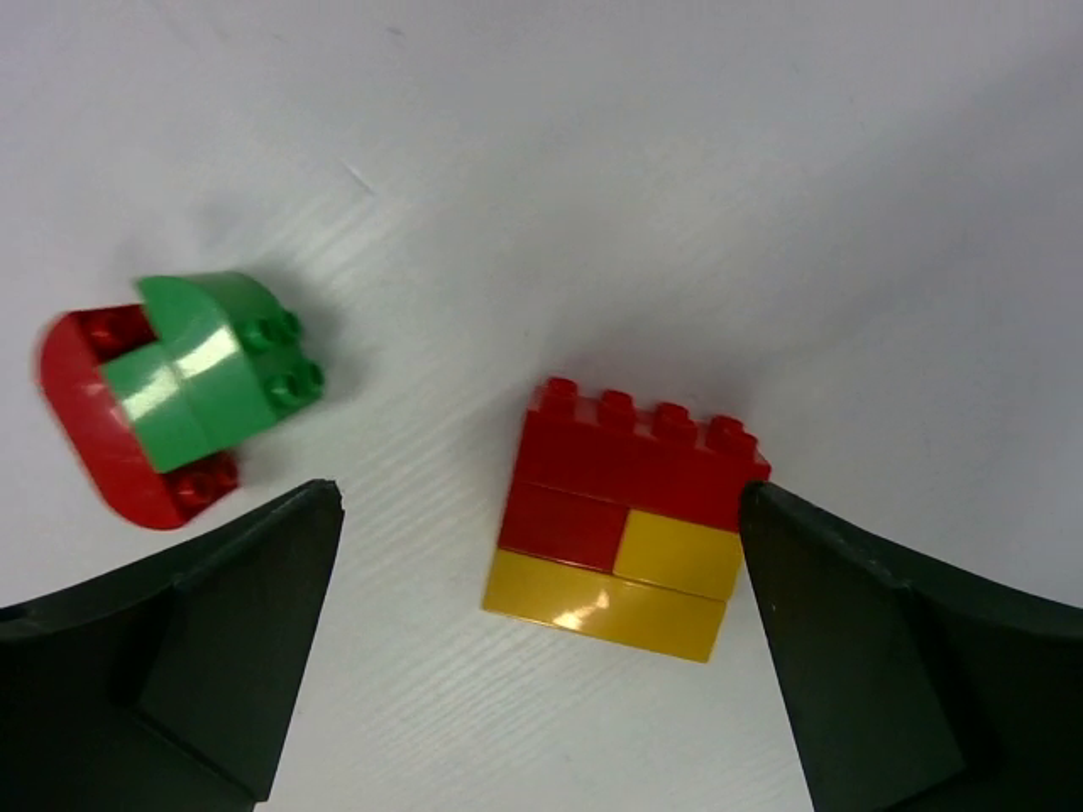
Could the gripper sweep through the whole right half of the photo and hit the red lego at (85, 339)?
no
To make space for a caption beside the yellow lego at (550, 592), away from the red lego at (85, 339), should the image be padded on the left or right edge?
right
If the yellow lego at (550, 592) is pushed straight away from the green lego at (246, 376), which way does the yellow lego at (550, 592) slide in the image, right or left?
right
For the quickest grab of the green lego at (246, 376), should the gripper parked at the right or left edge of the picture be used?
left
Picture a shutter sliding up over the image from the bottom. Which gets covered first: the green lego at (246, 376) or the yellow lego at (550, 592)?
the yellow lego
